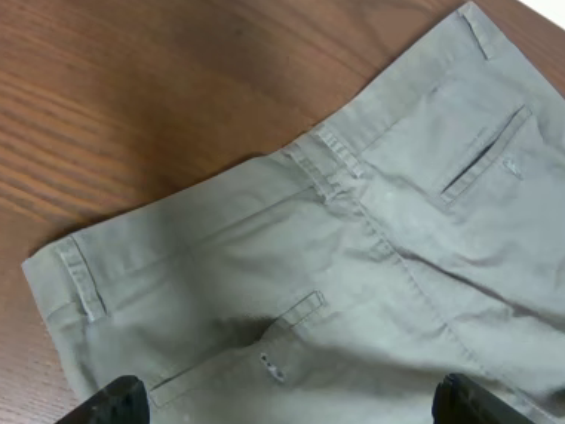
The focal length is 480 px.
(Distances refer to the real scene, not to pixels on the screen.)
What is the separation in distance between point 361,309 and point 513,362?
14.4 centimetres

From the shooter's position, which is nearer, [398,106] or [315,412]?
[315,412]

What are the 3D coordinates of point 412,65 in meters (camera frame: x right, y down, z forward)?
(0.110, -0.123, 0.409)

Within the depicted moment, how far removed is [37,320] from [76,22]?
196mm

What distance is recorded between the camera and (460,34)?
0.43 m

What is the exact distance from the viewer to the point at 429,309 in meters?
0.37

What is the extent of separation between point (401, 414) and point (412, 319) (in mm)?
70

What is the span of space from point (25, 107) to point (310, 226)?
20.3cm

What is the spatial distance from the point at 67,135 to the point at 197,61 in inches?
4.11

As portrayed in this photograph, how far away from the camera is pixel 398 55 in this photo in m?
0.41

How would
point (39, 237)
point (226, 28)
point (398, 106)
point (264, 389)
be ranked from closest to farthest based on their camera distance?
point (39, 237)
point (264, 389)
point (226, 28)
point (398, 106)

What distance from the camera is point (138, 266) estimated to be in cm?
31.3

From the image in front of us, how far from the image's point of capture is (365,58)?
0.40 meters

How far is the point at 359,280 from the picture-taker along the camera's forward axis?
355mm

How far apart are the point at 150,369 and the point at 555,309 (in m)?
0.34

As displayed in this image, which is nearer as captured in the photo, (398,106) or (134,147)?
(134,147)

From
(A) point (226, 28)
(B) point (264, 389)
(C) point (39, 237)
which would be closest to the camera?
(C) point (39, 237)

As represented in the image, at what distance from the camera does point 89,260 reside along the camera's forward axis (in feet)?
1.00

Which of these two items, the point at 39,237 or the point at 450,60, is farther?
the point at 450,60

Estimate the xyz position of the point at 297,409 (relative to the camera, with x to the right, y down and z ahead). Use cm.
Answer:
(1.0, 13.5, 32.3)

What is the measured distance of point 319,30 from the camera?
38.9 centimetres

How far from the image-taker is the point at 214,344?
1.053 feet

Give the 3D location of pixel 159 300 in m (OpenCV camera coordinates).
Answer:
(-0.080, 0.058, 0.314)
